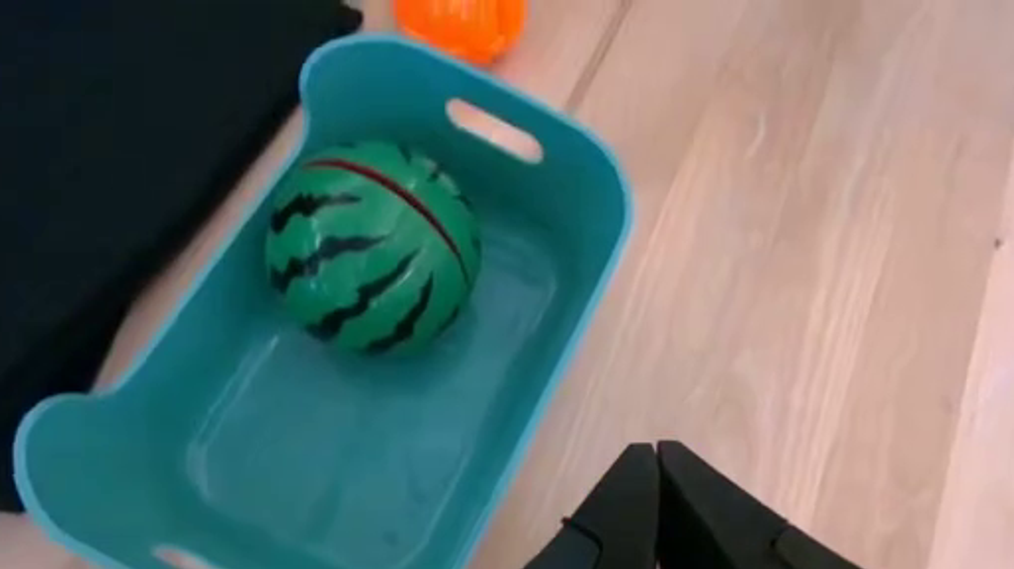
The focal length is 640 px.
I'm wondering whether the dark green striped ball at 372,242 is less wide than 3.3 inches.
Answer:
Yes
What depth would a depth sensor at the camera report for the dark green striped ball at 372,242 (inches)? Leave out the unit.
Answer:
6.4
